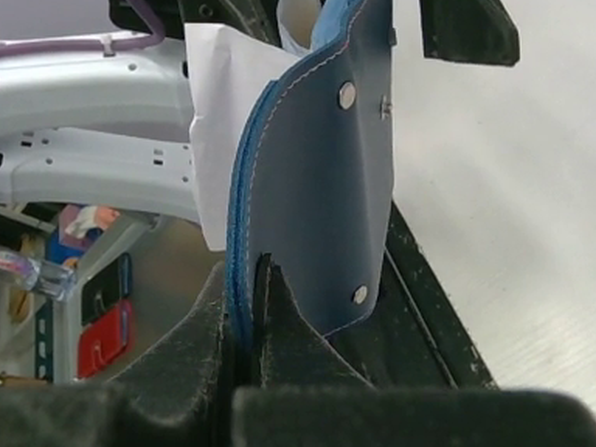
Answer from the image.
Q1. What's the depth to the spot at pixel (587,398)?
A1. 0.420 m

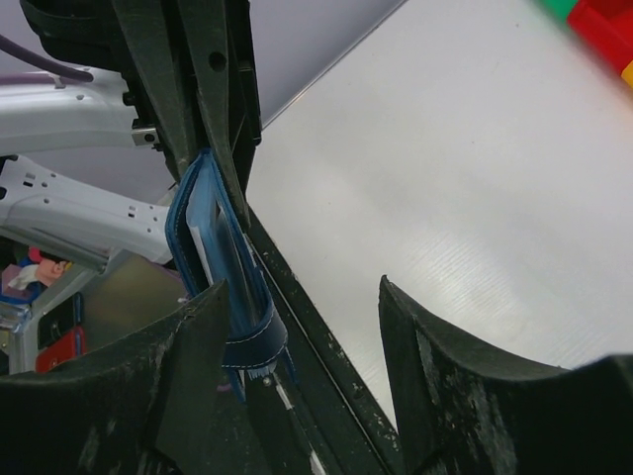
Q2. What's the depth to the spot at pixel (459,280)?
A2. 0.471 m

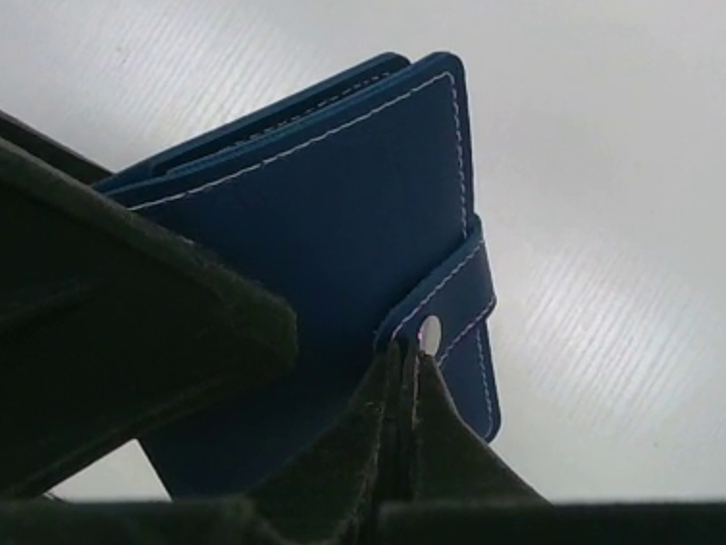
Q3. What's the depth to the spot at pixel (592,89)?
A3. 0.384 m

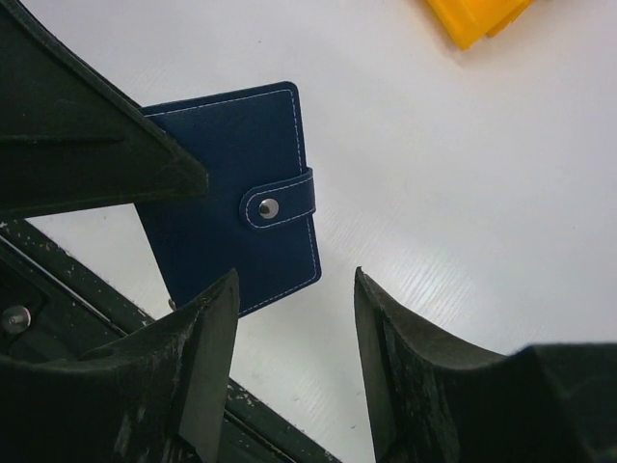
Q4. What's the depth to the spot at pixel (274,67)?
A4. 0.428 m

